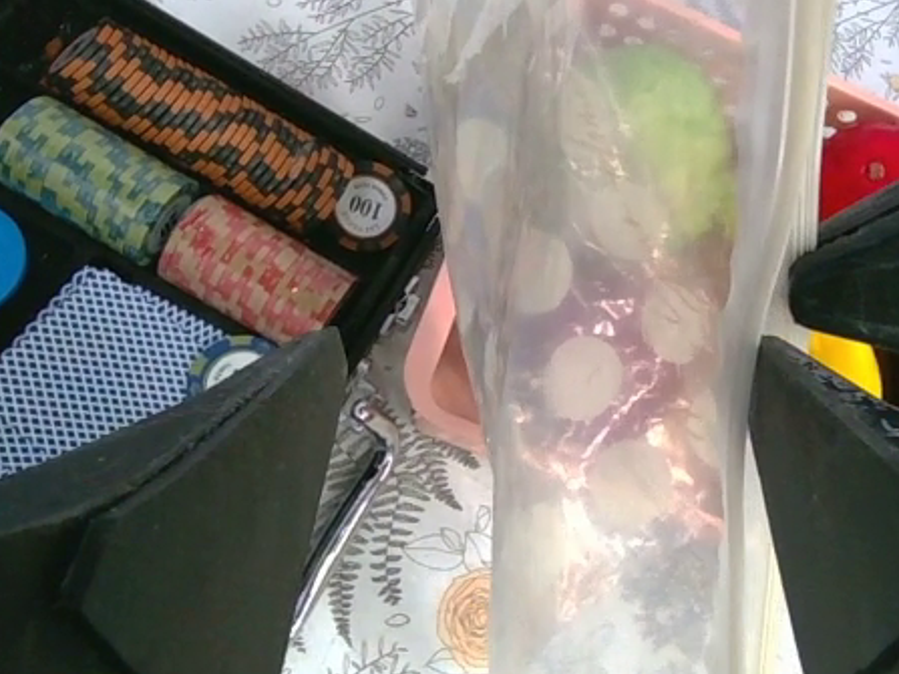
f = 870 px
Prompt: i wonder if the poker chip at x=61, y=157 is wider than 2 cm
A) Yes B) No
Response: A

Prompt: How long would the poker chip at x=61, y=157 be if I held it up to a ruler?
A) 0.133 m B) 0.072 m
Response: B

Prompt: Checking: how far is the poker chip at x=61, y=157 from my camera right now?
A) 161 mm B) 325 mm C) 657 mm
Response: B

